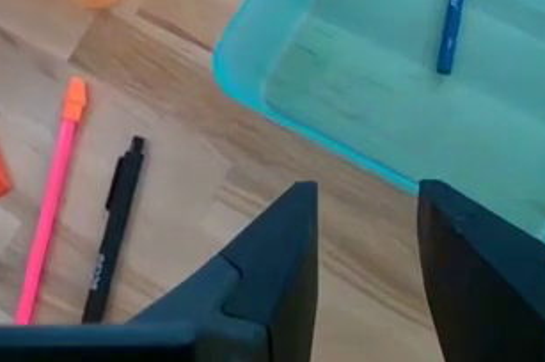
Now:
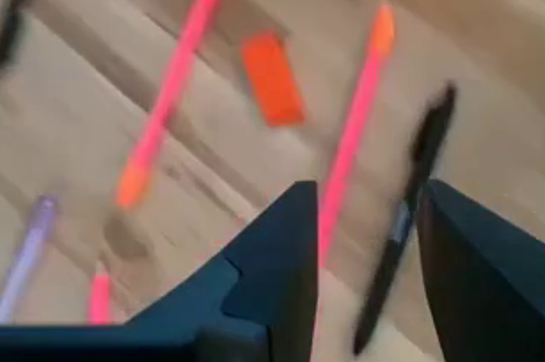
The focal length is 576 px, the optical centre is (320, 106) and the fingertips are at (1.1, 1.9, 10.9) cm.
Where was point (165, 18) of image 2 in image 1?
out of view
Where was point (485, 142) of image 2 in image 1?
[175, 184]
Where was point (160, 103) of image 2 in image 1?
out of view
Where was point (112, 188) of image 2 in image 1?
out of view
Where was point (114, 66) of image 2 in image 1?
out of view
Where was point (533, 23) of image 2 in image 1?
[205, 76]
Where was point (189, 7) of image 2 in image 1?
out of view
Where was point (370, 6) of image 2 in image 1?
[64, 79]
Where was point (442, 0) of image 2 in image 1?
[128, 66]
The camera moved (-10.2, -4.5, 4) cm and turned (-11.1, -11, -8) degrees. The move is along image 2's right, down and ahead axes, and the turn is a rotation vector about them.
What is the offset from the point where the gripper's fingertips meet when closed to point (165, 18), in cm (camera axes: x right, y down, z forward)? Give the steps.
Same point in image 1: out of view, so can't triangulate
Estimated depth ≈ 33.4 cm
Right of the camera = (x - centre x) · depth / focal length = (165 - 320) · 33.4 / 576 = -9.0 cm
Down from the camera = (y - centre y) · depth / focal length = (18 - 106) · 33.4 / 576 = -5.1 cm
Offset = (right, down, depth) - fingertips = (-9.0, -5.1, 33.4) - (1.1, 1.9, 10.9) = (-10.1, -7.0, 22.5) cm
Would the fingertips close on that exact spot? no
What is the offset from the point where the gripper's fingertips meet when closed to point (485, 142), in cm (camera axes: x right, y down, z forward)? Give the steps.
Same point in image 1: (175, 184)
Lens distortion: small
Corrected for the turn = (175, 184) rotated by (11.1, 11, 8) degrees = (287, 59)
Shift in x = 287 - 485 = -198 px
Pixels from centre = 287 - 320 = -33 px
Depth = (focal length · move right - pixels from centre · move ahead) / shift = (576 · (-10.2) - (-33) · 4) / (-198) = (-5875.2 - (-132)) / (-198) = -5743.2 / (-198) = 29.0 cm
Right of the camera = (x - centre x) · depth / focal length = (485 - 320) · 29.0 / 576 = 8.3 cm
Down from the camera = (y - centre y) · depth / focal length = (142 - 106) · 29.0 / 576 = 1.8 cm
Offset = (right, down, depth) - fingertips = (8.3, 1.8, 29.0) - (1.1, 1.9, 10.9) = (7.2, -0.1, 18.1) cm
Would the fingertips close on that exact spot? no
